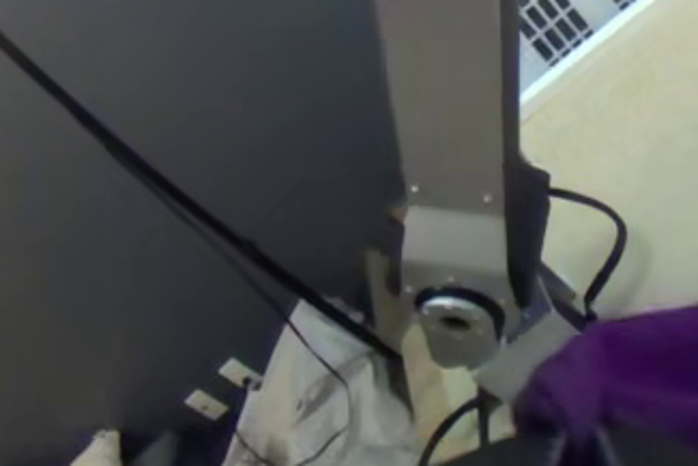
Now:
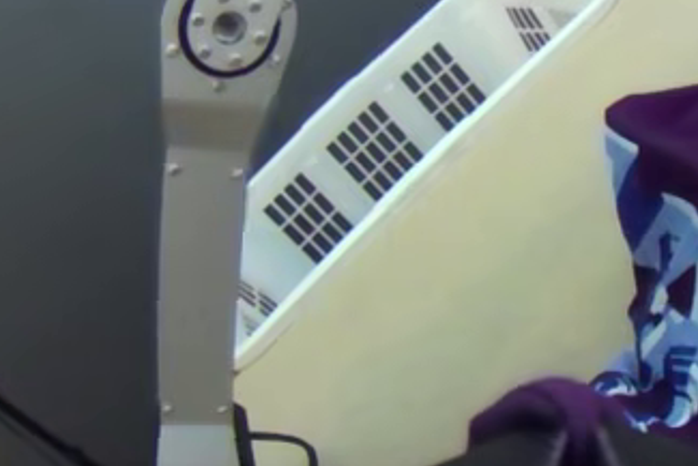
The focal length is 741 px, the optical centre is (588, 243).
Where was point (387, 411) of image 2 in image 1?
[687, 191]
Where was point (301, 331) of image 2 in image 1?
[565, 109]
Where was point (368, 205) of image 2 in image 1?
[607, 5]
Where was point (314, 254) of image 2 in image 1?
[545, 50]
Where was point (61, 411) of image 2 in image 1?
[235, 208]
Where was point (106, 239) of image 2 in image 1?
[302, 34]
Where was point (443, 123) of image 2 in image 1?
out of view
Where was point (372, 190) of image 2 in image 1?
out of view
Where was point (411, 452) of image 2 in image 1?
out of view
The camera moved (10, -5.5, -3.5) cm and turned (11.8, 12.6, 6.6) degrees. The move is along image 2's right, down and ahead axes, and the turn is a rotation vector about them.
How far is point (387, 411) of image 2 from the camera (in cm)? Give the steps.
Match in image 1: (687, 191)
Lens distortion: too large to triangulate
Depth by eye ≈ 48.6 cm
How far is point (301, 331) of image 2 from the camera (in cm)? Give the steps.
Match in image 1: (565, 109)
Lens distortion: too large to triangulate
Depth by eye ≈ 61.8 cm
